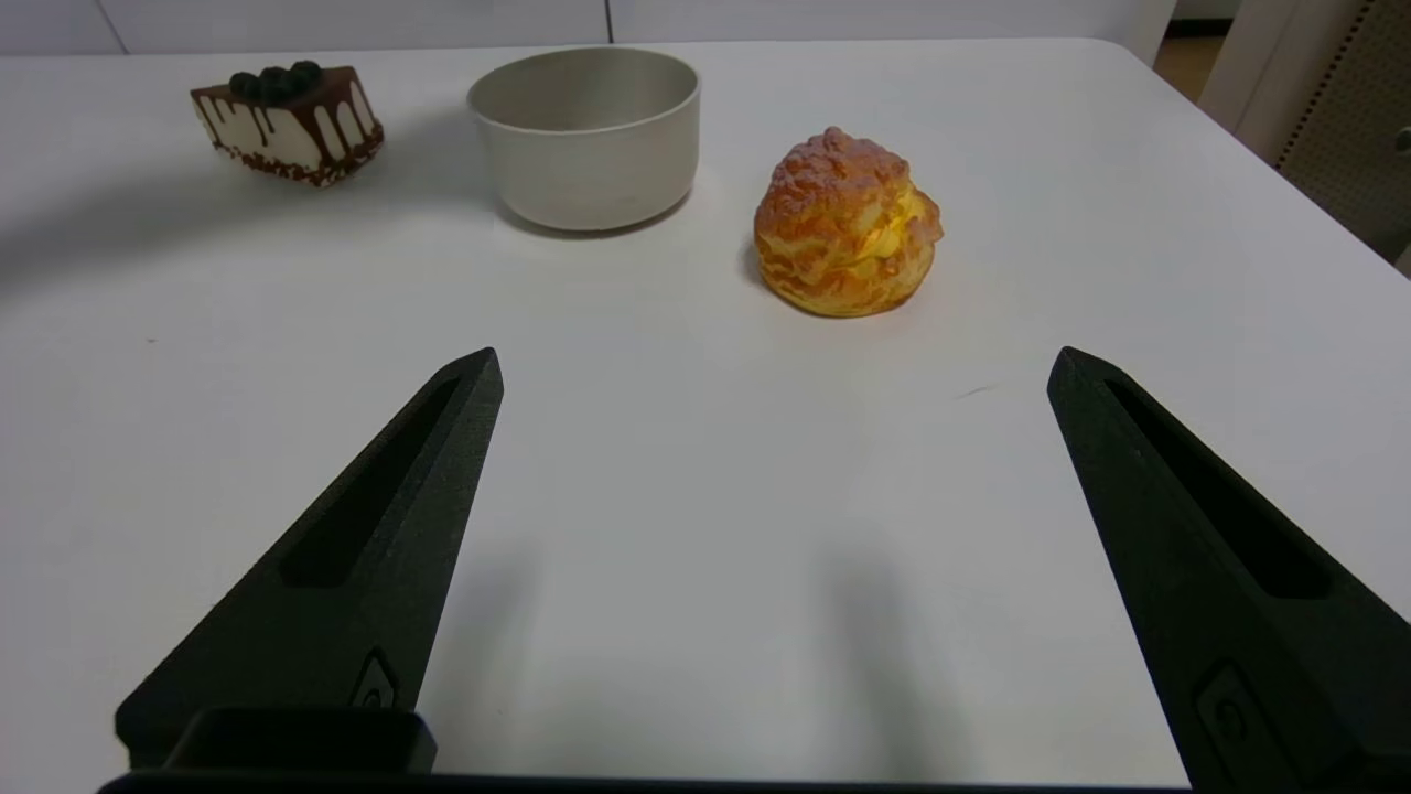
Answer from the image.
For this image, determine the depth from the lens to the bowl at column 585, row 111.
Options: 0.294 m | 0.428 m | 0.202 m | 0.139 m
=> 0.428 m
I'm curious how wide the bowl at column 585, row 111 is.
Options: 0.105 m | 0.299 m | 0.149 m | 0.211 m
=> 0.105 m
